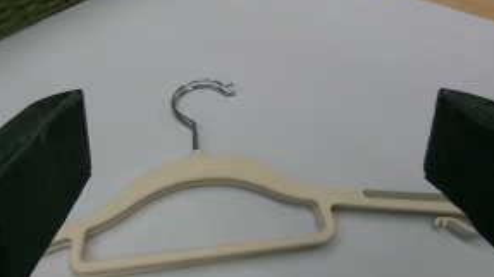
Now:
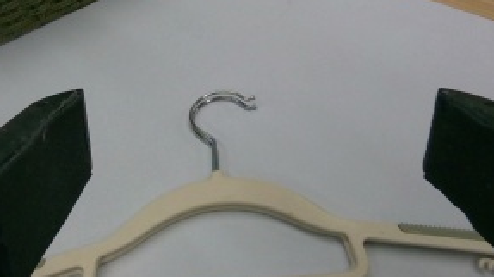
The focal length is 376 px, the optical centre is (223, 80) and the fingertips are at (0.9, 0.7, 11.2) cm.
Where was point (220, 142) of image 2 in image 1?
[200, 125]
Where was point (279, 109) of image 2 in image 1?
[258, 95]
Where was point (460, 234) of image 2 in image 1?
[420, 197]
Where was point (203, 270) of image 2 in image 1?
[184, 239]
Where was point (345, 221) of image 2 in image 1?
[314, 189]
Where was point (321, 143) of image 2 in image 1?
[295, 124]
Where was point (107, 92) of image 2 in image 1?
[93, 82]
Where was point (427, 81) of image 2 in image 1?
[403, 70]
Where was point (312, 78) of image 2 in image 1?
[289, 66]
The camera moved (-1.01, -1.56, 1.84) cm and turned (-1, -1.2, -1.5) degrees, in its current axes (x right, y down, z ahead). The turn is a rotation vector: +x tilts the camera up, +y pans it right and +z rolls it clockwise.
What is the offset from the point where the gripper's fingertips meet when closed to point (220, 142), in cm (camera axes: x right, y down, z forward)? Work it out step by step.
In image 1: (200, 125)
Lens distortion: small
Corrected for the turn = (200, 125) rotated by (1, 1.2, 1.5) degrees = (207, 118)
Parallax in y = 118 − 142 = -24 px
Pixels from centre = 118 − 80 = 38 px
Depth = (focal length × move down − pixels from centre × move ahead) / parallax = (376 × (-1.56) − 38 × 1.84) / (-24) = (-586.56 − 69.92) / (-24) = -656.48 / (-24) = 27.4 cm
Right of the camera = (x − centre x) × depth / focal length = (220 − 223) × 27.4 / 376 = -0.2 cm
Down from the camera = (y − centre y) × depth / focal length = (142 − 80) × 27.4 / 376 = 4.5 cm
From the fingertips = (right, down, depth) − fingertips = (-0.2, 4.5, 27.4) − (0.9, 0.7, 11.2) = (-1.1, 3.8, 16.2) cm
Between the fingers? no
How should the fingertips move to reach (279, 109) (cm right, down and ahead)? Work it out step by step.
In image 1: (258, 95)
Lens distortion: small
Corrected for the turn = (258, 95) rotated by (1, 1.2, 1.5) degrees = (266, 89)
Parallax in y = 89 − 109 = -20 px
Pixels from centre = 89 − 80 = 9 px
Depth = (focal length × move down − pixels from centre × move ahead) / parallax = (376 × (-1.56) − 9 × 1.84) / (-20) = (-586.56 − 16.56) / (-20) = -603.12 / (-20) = 30.2 cm
Right of the camera = (x − centre x) × depth / focal length = (279 − 223) × 30.2 / 376 = 4.5 cm
Down from the camera = (y − centre y) × depth / focal length = (109 − 80) × 30.2 / 376 = 2.3 cm
From the fingertips = (right, down, depth) − fingertips = (4.5, 2.3, 30.2) − (0.9, 0.7, 11.2) = (3.6, 1.6, 19.0) cm
Between the fingers? no
